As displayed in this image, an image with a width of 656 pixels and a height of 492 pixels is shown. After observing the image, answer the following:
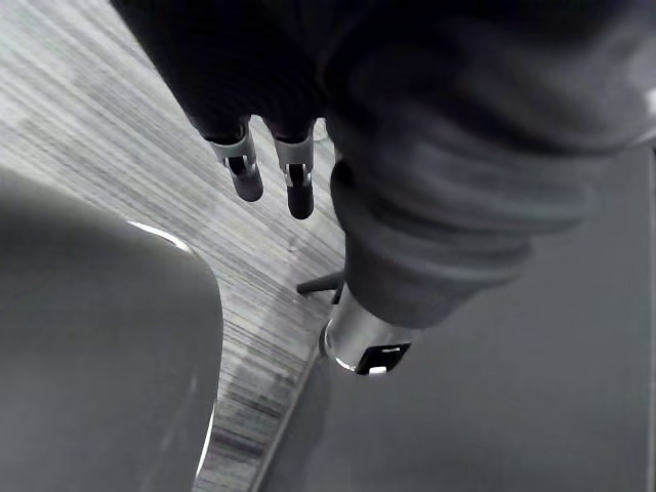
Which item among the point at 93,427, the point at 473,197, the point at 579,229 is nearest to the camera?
the point at 473,197

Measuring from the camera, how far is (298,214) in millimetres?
204

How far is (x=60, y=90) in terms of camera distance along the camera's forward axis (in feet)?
1.615

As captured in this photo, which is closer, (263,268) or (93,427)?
(93,427)

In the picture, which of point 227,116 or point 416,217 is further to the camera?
point 227,116

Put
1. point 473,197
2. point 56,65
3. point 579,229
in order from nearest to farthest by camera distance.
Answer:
point 473,197
point 579,229
point 56,65

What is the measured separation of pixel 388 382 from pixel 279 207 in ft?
1.580

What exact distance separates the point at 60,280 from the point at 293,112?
0.137 metres

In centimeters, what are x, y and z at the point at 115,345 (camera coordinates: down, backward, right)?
(4.4, -15.7, -11.1)

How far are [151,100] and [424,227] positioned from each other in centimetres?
67.7

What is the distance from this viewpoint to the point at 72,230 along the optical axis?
0.437 feet

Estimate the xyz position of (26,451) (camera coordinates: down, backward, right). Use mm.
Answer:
(74, -119, -120)

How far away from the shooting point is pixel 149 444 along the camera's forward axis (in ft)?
0.527

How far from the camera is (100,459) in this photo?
0.462 ft

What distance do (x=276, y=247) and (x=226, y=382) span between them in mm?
281

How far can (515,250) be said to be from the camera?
0.066 metres

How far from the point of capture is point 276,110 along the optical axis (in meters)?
0.096

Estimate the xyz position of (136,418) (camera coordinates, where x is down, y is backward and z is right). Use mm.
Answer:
(80, -158, -100)

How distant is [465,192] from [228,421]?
64.8cm

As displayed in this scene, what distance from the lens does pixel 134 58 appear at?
1.826 feet

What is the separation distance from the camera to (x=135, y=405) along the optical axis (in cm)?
15.9

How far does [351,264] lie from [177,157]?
0.611m

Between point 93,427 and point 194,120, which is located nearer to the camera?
point 194,120
